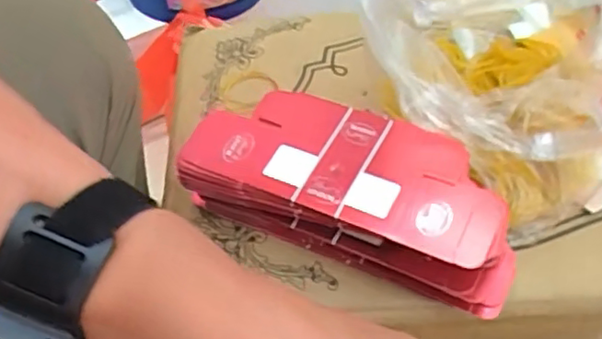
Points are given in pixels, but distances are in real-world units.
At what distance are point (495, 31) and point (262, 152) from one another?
9.57 inches

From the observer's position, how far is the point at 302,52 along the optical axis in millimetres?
501

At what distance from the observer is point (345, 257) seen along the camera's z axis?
0.379 m

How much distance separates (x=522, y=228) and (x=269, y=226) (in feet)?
0.506

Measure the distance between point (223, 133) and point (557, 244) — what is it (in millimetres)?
216

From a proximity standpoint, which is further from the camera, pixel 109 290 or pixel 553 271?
pixel 553 271

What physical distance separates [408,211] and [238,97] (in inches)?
7.75

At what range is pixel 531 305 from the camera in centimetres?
37.1

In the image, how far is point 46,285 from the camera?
0.219 m

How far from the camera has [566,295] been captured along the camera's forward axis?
14.65 inches

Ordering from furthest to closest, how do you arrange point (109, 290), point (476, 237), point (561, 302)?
point (561, 302) → point (476, 237) → point (109, 290)

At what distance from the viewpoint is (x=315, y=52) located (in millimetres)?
500

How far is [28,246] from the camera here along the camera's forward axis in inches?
8.73

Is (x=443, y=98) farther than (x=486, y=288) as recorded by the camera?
Yes

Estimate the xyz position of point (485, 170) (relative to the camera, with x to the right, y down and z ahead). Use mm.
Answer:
(112, 1, 385)

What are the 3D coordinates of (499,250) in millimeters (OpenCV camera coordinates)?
(106, 43, 339)

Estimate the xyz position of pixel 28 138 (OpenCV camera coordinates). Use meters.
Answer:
(-0.102, -0.012, 0.239)

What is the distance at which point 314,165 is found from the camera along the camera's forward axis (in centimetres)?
36.6

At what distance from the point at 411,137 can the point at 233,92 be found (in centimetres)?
17.1

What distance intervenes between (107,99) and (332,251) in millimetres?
158

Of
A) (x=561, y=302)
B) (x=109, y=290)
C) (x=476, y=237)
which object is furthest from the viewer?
(x=561, y=302)

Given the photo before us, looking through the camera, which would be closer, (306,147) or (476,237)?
(476,237)

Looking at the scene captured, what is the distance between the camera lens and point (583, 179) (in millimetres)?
384
